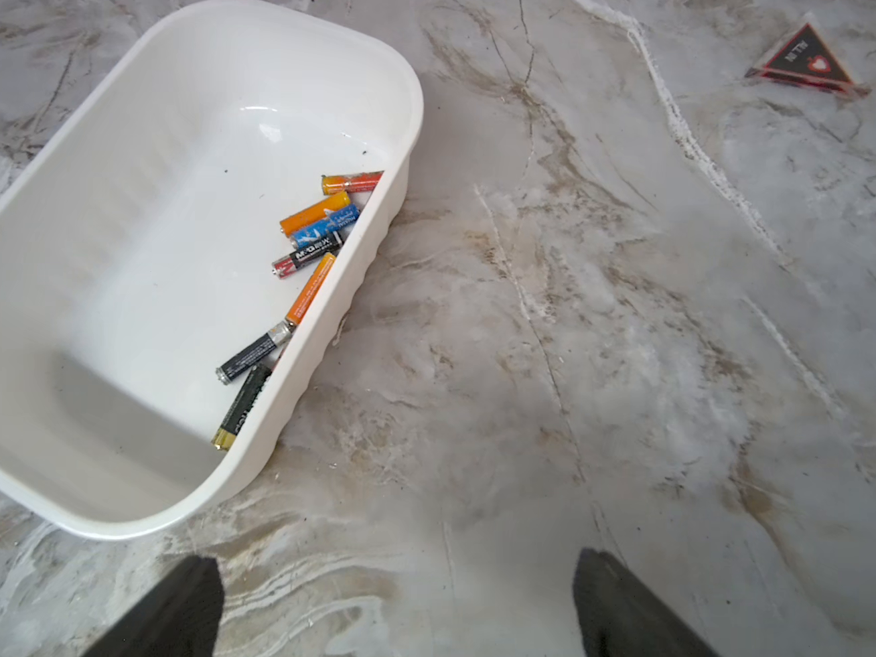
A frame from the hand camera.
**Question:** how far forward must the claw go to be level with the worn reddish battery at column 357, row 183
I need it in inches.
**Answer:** 8.5 inches

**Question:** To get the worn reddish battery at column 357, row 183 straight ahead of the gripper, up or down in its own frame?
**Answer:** up

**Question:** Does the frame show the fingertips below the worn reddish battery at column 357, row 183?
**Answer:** yes

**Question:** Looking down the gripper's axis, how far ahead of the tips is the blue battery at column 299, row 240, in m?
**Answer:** 0.187 metres

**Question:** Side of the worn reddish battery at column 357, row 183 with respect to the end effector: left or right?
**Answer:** left

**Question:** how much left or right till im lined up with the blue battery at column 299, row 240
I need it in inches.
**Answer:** left: 2.3 inches

